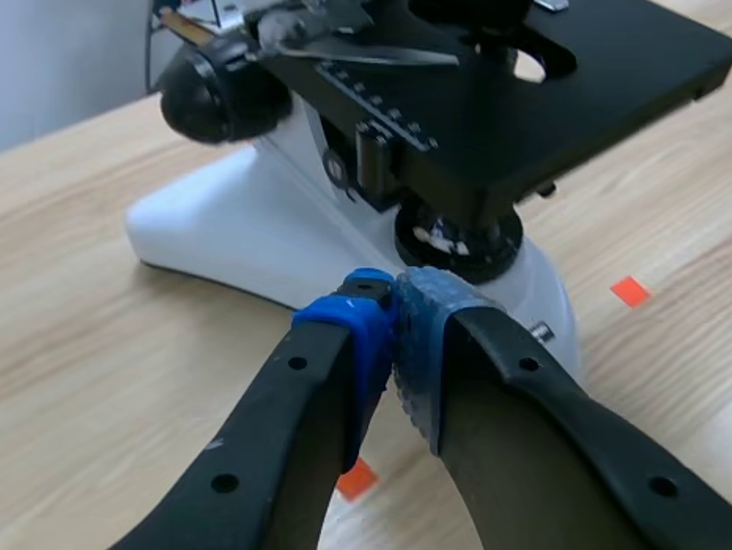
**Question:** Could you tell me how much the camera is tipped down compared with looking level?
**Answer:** 49 deg

